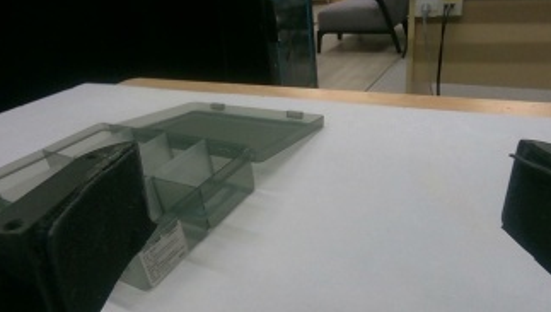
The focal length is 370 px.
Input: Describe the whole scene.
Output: A smoky, see-through plastic box with compartments sits with its lid open on a white surface with a wooden edge. Two black gripper fingers show at the left and right sides of the view. In the background there are a grey chair on a light floor and a wall outlet with cables.
Input: What's the camera depth reading for the box at (185,162)? Use a full sentence.
Output: The box at (185,162) appears at a camera distance of 31.4 cm.
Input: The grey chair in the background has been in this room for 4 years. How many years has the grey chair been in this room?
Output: It has been in this room for 4 years.
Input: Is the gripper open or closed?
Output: The gripper is open.
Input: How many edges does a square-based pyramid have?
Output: Eight edges
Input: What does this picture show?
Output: It shows a robot gripper's view of an open, smoky clear compartment box on a white tabletop.
